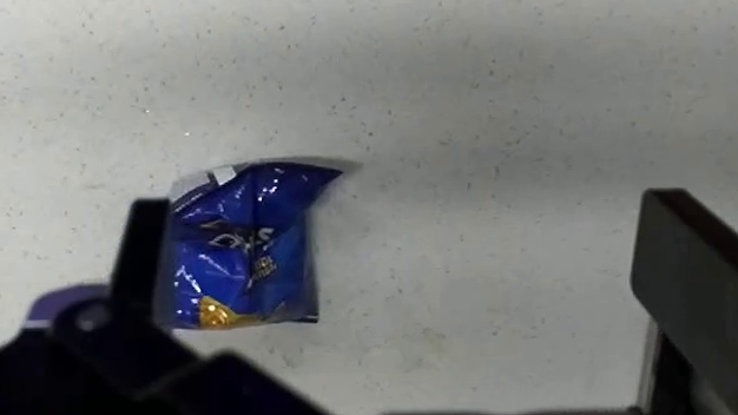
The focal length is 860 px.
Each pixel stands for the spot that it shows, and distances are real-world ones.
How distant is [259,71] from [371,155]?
0.10 metres

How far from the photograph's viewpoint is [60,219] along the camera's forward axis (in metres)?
0.56

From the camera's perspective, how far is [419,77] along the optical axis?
0.57 m

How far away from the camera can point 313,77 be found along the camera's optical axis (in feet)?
1.84

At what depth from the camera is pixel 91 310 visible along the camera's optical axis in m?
0.11

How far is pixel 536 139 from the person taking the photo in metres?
0.61

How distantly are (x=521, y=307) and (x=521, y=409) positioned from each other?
0.290 feet

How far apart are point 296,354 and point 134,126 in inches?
8.16

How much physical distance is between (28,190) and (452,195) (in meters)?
0.29

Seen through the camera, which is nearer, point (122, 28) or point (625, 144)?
point (122, 28)

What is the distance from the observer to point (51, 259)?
22.55 inches

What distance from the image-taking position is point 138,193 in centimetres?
56.6

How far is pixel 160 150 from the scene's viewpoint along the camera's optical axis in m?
0.56

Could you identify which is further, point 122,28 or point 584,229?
point 584,229

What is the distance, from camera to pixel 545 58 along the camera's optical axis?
0.58 metres

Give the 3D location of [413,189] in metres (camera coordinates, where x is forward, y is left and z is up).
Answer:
(0.605, -0.029, 0.013)

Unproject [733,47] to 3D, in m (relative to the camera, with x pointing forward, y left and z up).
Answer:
(0.605, -0.237, 0.107)

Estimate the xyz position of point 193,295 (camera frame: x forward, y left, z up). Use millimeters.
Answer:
(582, 119, -60)

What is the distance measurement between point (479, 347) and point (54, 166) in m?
0.33

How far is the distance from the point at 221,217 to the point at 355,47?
0.14m
